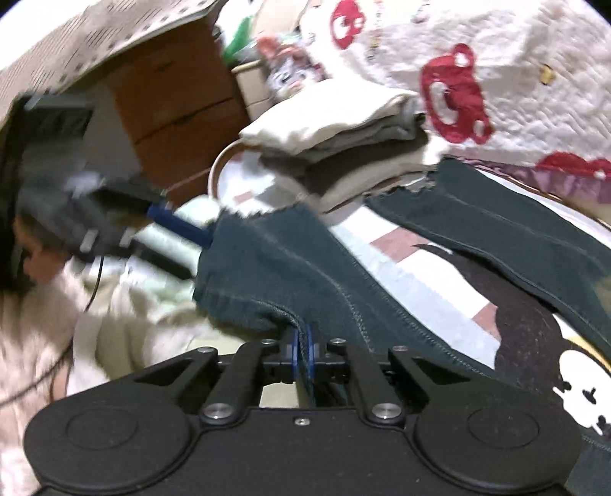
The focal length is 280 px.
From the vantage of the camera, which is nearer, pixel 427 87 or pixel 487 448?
pixel 487 448

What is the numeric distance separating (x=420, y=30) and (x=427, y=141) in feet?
0.997

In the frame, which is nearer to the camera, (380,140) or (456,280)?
(456,280)

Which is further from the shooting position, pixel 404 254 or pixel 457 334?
pixel 404 254

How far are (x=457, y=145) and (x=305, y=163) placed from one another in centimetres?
41.2

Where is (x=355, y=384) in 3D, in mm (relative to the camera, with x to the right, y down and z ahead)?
(15, 34, 72)

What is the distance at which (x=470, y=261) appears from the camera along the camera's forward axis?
1.127 ft

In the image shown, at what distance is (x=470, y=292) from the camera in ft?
0.996

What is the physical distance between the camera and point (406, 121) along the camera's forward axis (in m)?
0.502

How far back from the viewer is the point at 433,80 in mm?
550

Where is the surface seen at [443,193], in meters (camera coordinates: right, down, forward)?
(0.271, -0.125, 0.489)

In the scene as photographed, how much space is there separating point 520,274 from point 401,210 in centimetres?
24.2

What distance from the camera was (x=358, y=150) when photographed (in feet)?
1.693

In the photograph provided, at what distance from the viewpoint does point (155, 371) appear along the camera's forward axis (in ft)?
0.240

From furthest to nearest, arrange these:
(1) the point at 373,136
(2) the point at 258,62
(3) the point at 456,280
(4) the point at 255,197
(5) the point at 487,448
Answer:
1. (2) the point at 258,62
2. (4) the point at 255,197
3. (1) the point at 373,136
4. (3) the point at 456,280
5. (5) the point at 487,448

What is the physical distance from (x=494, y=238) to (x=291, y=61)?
87.1 cm

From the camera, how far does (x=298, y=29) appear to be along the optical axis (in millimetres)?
944

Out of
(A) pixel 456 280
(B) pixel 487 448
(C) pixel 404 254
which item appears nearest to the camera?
(B) pixel 487 448

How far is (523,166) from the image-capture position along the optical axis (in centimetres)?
44.0

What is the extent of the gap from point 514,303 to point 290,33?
1.228 m

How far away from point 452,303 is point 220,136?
70.8 cm

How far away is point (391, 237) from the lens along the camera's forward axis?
434mm

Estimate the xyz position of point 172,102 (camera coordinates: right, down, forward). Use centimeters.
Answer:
(-34.3, -41.8, 62.5)
